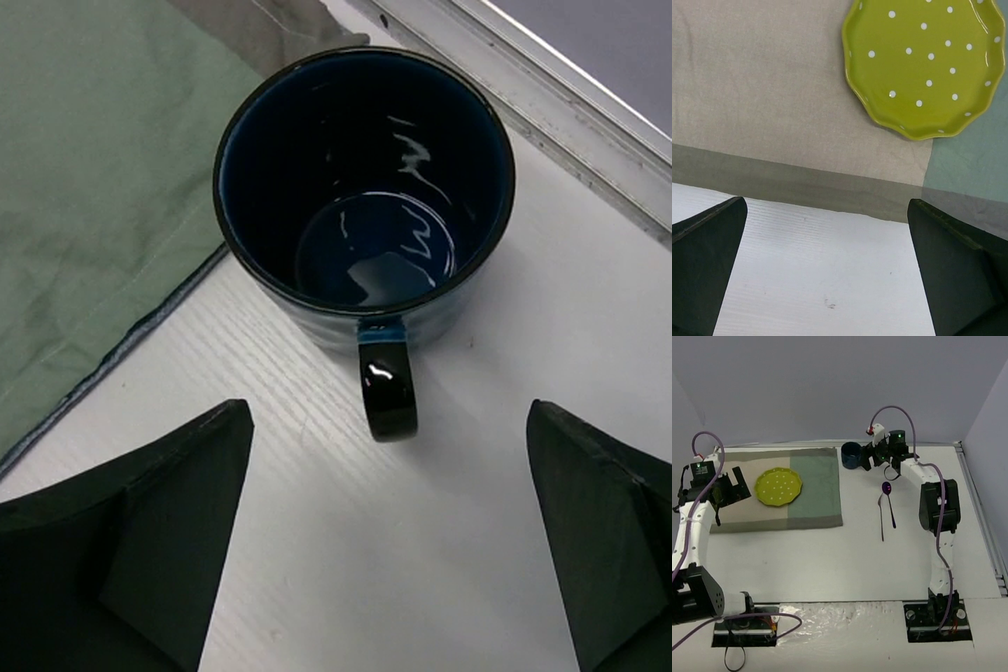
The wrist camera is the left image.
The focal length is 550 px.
- the blue mug @ (363, 182) lateral displacement from the fingertips (cm; use signs: + is right): -1.0
- fingertip approach offset of the blue mug @ (363, 182) (cm): 11.7
